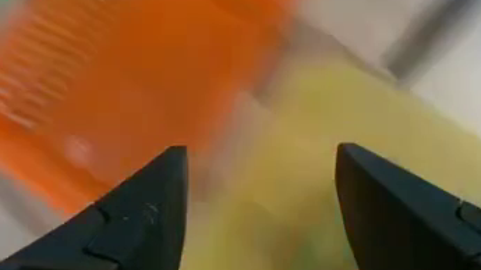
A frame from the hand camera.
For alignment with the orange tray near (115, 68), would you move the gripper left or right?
left
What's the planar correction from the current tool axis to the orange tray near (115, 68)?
7.7 centimetres left, 2.3 centimetres down
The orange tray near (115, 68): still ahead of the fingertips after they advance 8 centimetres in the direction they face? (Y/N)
Y
